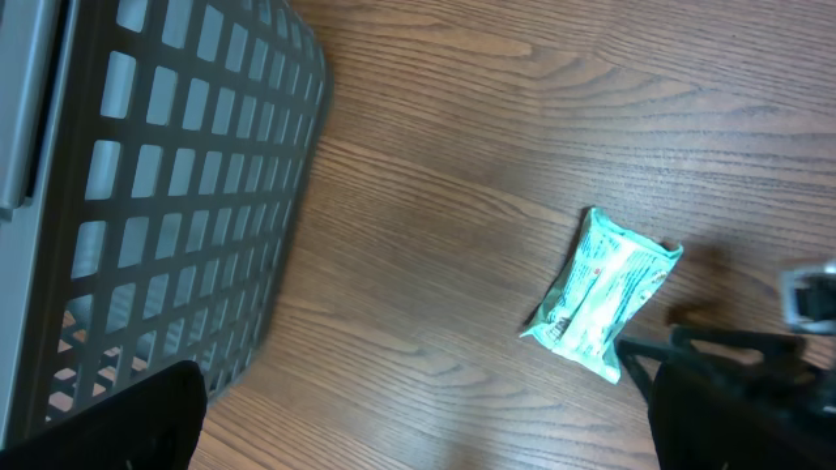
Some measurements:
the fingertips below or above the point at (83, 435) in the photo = above
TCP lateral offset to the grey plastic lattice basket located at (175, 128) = left 12.0 centimetres
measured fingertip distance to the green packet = 29.3 centimetres
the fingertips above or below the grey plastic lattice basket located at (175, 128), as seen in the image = below
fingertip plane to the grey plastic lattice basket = 14.0 centimetres
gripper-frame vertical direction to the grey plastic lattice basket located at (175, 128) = up
